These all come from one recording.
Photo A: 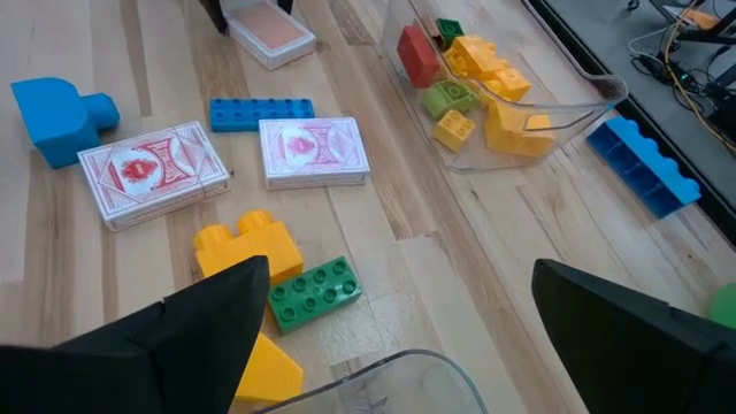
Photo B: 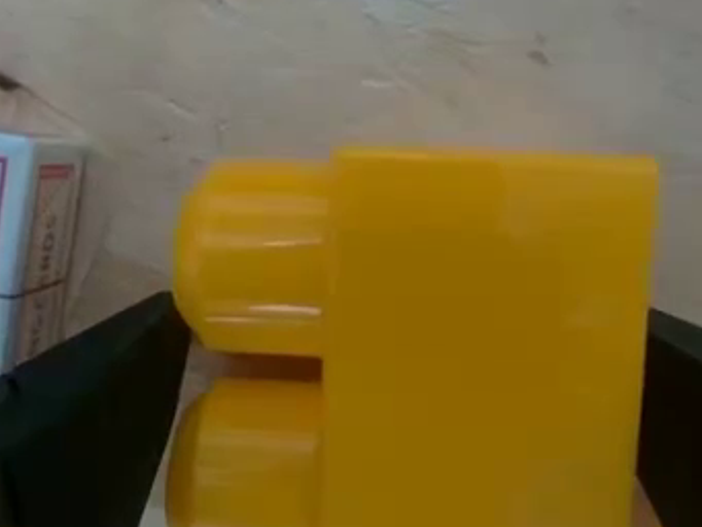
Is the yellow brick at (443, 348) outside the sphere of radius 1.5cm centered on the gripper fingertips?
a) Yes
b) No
a)

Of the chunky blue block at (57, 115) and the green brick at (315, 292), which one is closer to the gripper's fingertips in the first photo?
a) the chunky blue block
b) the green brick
b)

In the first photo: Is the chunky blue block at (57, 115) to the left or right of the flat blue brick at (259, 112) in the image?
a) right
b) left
b)

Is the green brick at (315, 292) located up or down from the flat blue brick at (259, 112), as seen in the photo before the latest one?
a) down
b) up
a)

